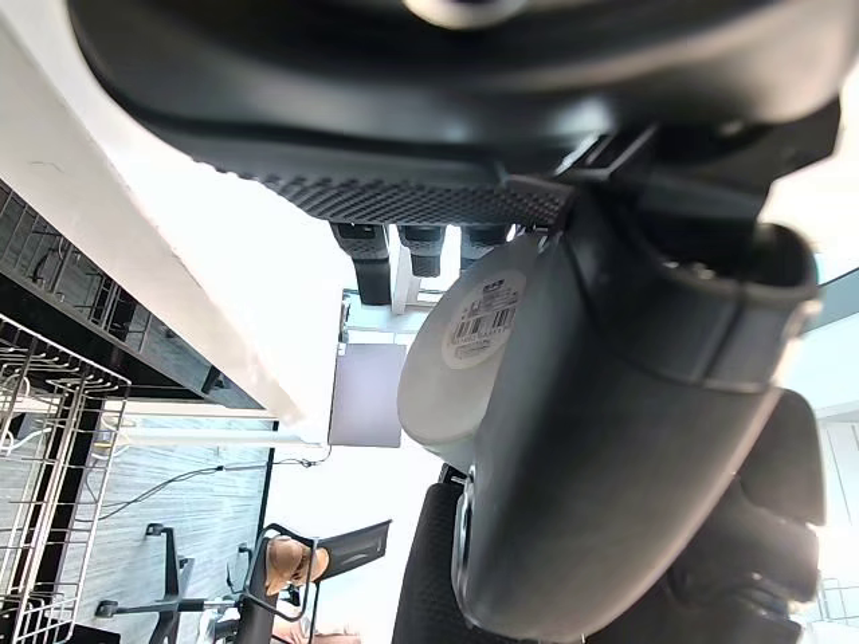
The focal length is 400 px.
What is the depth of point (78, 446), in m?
0.52
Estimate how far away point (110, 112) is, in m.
0.13
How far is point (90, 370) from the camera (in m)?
0.47
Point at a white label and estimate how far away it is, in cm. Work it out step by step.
Location: (481, 325)
Edge pixels: (460, 368), (509, 269)
Size in pixels = sqrt((509 - 460)^2 + (368 - 269)^2) = 110 px
Real size: about 2.7 cm
Distance = focal length * real size / size in pixels = 400 * 2.7 / 110 = 9.8 cm
